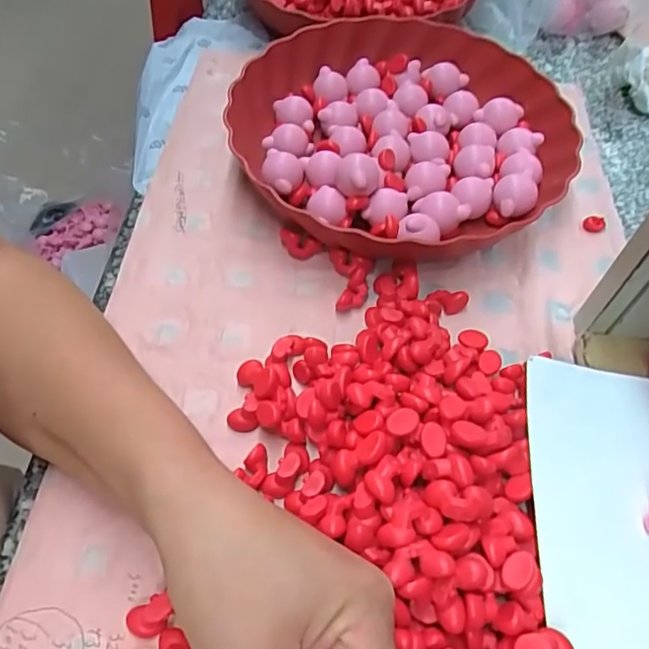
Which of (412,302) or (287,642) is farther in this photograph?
(412,302)

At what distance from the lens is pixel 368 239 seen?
324 millimetres

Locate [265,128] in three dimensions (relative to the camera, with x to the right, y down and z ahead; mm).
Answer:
(-45, -149, 420)

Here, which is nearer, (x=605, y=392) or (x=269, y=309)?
(x=605, y=392)

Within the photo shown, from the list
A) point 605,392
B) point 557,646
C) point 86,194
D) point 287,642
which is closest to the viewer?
point 287,642

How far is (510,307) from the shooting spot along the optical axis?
0.357 metres

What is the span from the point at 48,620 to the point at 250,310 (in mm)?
192

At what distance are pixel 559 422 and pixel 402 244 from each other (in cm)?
13.0

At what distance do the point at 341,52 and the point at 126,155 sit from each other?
79.4cm

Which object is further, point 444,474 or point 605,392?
point 605,392

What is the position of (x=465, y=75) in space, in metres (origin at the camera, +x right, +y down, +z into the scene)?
(0.113, -0.199, 0.441)

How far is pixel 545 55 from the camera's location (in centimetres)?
51.6

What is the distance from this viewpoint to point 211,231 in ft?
1.254

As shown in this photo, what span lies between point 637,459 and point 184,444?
22.8cm

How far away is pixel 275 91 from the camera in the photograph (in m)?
0.420

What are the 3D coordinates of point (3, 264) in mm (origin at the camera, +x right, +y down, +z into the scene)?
(-168, -31, 288)

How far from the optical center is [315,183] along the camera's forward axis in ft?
1.281

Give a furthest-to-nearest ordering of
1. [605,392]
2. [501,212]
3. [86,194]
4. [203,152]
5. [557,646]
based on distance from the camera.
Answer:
[86,194], [203,152], [501,212], [605,392], [557,646]

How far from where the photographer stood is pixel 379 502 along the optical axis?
254 millimetres

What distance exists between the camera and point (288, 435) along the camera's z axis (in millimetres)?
297

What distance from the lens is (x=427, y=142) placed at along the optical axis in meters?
0.408

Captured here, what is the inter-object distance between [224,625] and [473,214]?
0.301 metres

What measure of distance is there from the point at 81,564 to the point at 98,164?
1058mm
